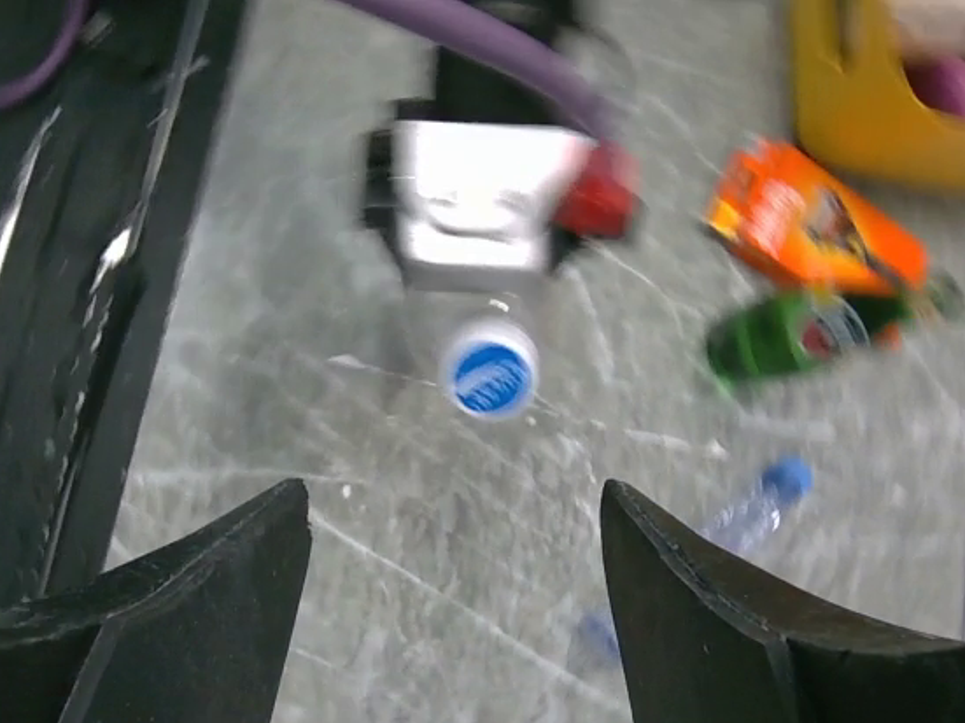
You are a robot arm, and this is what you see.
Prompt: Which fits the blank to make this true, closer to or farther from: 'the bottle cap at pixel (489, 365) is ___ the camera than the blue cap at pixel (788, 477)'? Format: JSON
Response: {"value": "closer to"}

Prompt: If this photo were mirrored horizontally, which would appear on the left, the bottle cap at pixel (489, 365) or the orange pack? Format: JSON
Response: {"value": "the orange pack"}

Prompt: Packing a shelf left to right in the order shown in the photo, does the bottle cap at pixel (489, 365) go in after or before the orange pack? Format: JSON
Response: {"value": "before"}

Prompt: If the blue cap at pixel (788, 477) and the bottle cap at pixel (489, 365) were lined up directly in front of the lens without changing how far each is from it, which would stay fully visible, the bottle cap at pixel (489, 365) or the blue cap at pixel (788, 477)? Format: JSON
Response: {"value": "the bottle cap"}

